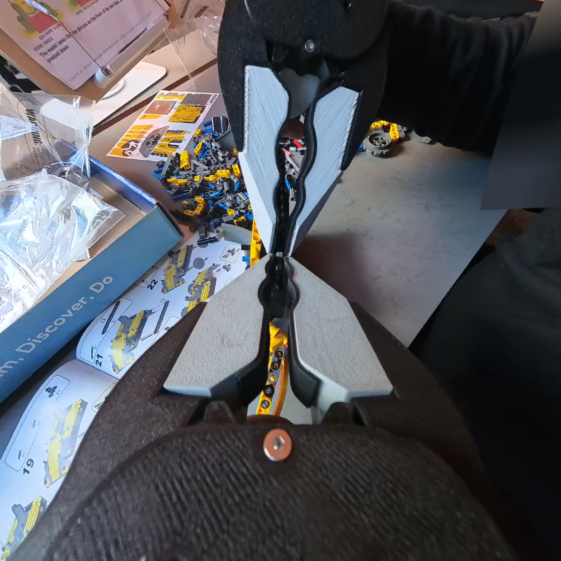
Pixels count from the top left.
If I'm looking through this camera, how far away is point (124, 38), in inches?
approx. 14.8 inches
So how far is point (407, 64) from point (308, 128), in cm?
approx. 14.9 centimeters
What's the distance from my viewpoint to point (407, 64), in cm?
approx. 20.3 centimeters
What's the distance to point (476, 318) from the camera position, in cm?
approx. 18.5 centimeters
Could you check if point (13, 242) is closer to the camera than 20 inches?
yes
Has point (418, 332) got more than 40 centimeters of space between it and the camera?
no
